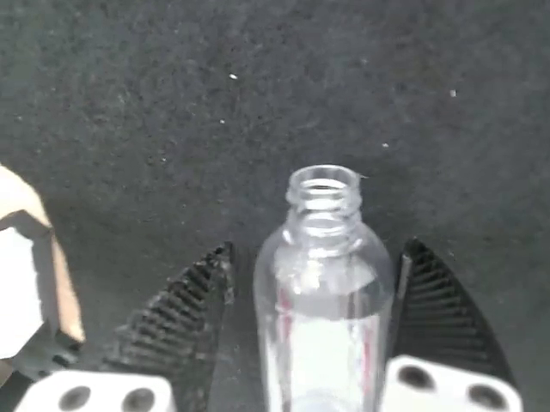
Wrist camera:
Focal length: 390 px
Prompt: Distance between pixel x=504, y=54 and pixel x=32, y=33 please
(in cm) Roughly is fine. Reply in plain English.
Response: Straight line: 13 cm.

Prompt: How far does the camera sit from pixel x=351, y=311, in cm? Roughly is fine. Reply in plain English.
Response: Its depth is about 11 cm.

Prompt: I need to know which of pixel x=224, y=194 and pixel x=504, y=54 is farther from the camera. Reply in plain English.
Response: Pixel x=224, y=194 is further away.

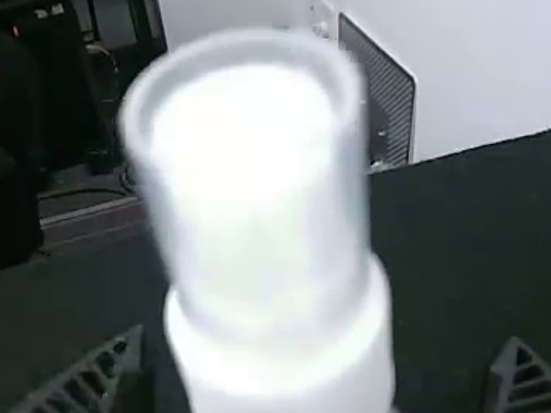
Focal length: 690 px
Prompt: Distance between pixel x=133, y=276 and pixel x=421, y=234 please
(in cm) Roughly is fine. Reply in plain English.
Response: Straight line: 10 cm.

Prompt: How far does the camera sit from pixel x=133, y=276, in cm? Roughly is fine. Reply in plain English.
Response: Its depth is about 24 cm.

